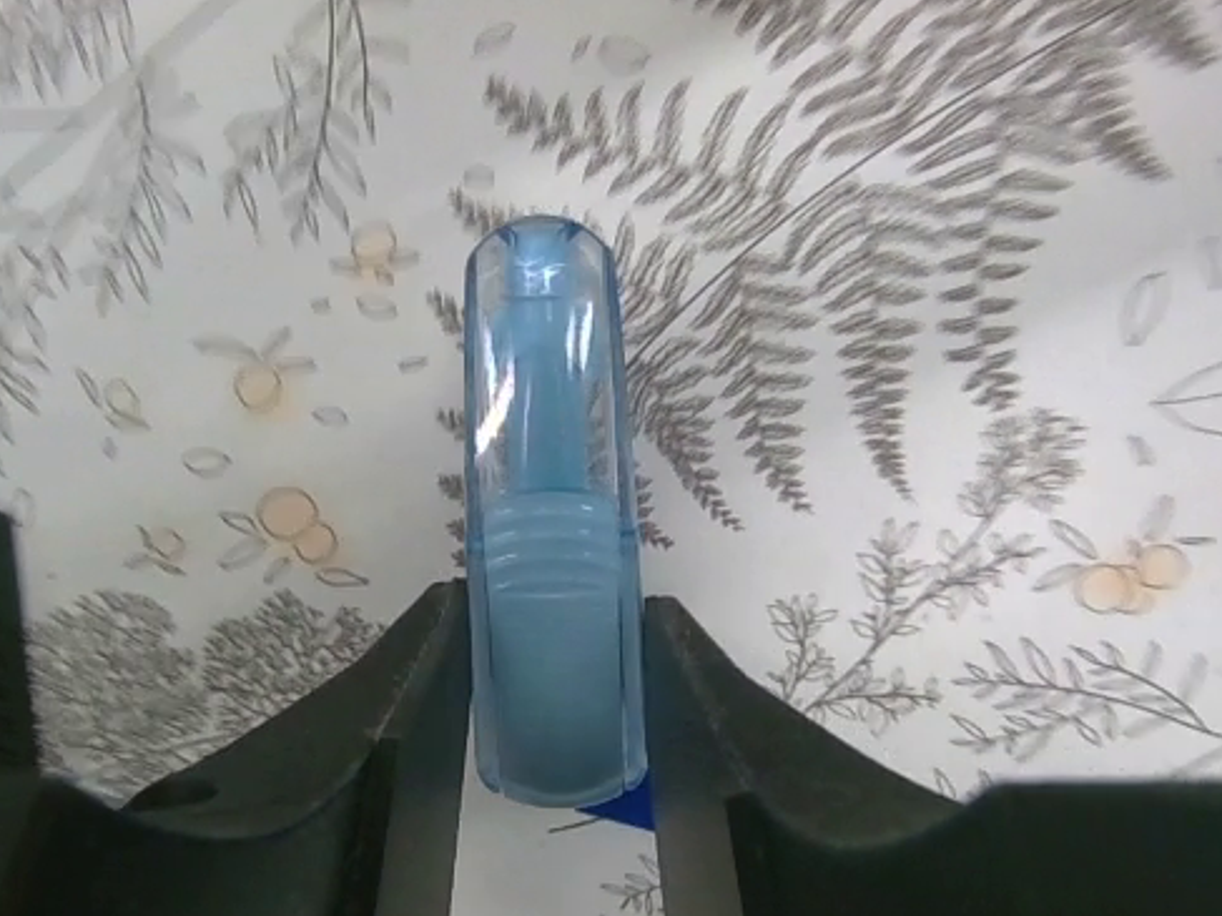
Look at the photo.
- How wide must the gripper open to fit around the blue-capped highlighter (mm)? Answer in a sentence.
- I'd say 23 mm.
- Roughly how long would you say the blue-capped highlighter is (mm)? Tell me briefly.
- Probably 84 mm.
